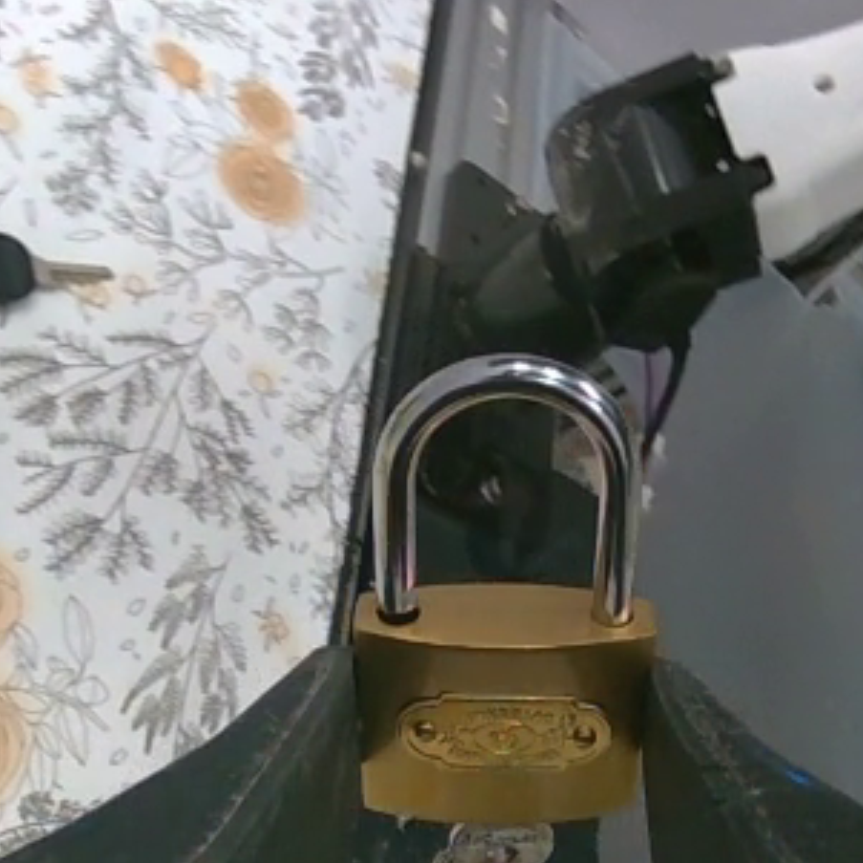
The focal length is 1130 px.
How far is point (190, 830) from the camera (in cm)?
8.6
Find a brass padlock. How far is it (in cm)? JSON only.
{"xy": [506, 689], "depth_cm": 13.8}
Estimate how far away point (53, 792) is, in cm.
30.7
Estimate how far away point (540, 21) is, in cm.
66.8
